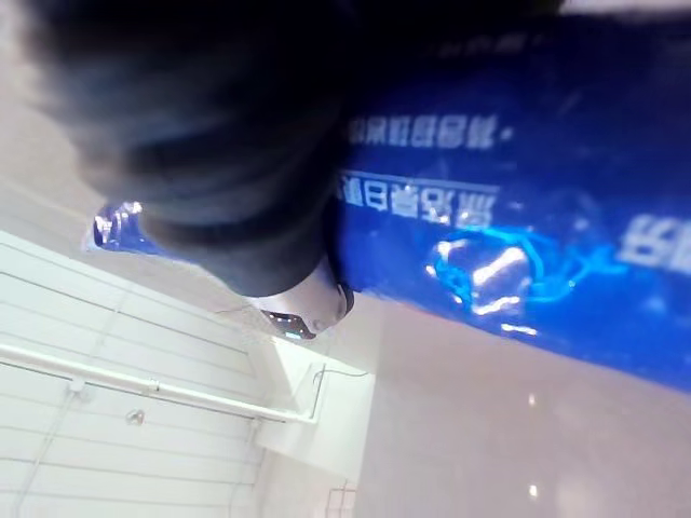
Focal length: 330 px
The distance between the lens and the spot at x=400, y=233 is 7.6 cm.
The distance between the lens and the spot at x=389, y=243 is 7.9 cm.
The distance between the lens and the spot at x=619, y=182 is 5.6 cm.
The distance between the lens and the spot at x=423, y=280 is 7.8 cm.
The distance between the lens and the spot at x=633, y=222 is 6.6 cm.
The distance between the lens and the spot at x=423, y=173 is 7.4 cm.
